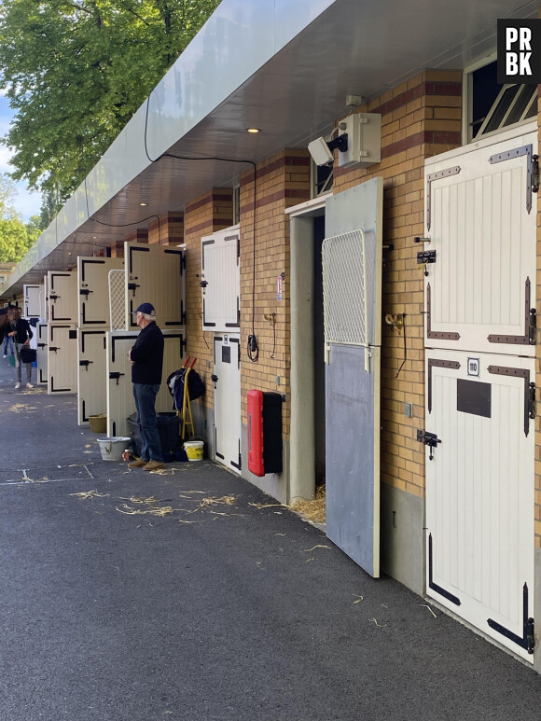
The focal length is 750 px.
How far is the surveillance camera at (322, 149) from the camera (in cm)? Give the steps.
Opposite edges: (314, 140), (327, 165)
Actual size ~ 22.5 cm
Apparent size = sqrt((327 - 314)**2 + (165 - 140)**2) = 28 px
Distance from the camera = focal length * actual size / apparent size = 750 * 22.5 / 28 = 602.7 cm
